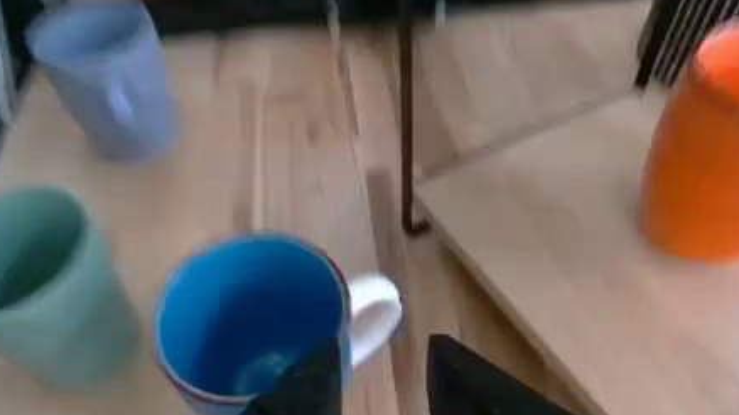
**If this photo were mirrored by mistake, on which side of the blue mug at (262,299) would the white handle at (373,291) appear, left or right?**
Left.

**In which direction, leftward or rightward from the camera, would a sideways sweep of the white handle at (373,291) bring it into contact with the blue mug at (262,299)?**
Leftward.

